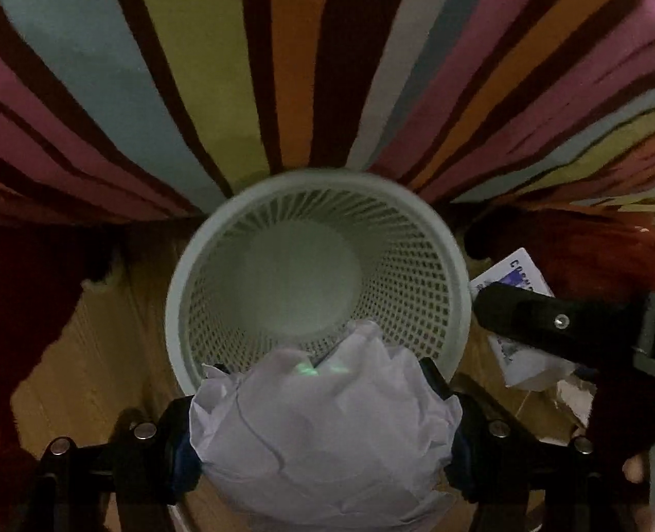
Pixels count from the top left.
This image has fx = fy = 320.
1. Okay, the striped bedspread at [270, 60] versus the wooden floor at [81, 347]: which one's closer to the camera?
The striped bedspread
2. How far is the spot at [265, 419] from where the picture was taken?
Around 6.8 cm
3. How far is the spot at [396, 467] from where the picture was taken?
Around 6.4 cm
4. Give the depth of the spot at [368, 456] relative to the camera.
Around 6.5 cm
5. Estimate the real-world distance between the wooden floor at [81, 347] and the striped bedspread at [270, 60].
Around 50.3 cm
6. How far does the spot at [83, 335] lie from the point of view of this shot?
Around 38.0 cm
7. Which is at a greater distance from the camera, the spot at [408, 330] or the spot at [369, 418]?
The spot at [408, 330]
8. Range to the spot at [80, 376]?
Around 37.9 cm
